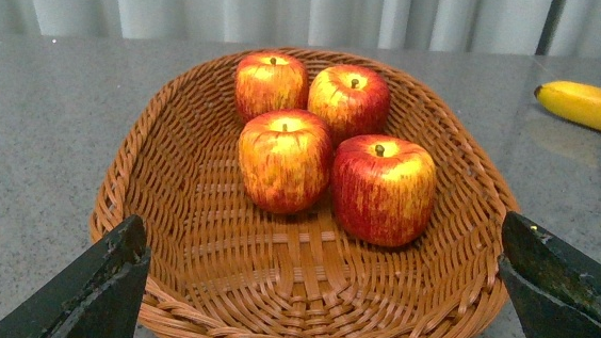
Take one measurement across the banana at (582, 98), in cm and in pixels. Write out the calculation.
Real span ≈ 4.0 cm
Opposite edges: (574, 121), (588, 85)
Apparent span = sqrt((588 - 574)^2 + (121 - 85)^2) = 39 px
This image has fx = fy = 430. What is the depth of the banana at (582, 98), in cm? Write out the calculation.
Depth = focal length * real span / apparent span = 430 * 4.0 / 39 = 44.1 cm
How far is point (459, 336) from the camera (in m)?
0.163
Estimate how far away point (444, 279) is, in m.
0.237
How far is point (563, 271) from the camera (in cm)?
7.9
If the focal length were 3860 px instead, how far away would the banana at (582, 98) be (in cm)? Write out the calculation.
Depth = focal length * real span / apparent span = 3860 * 4.0 / 39 = 395.9 cm
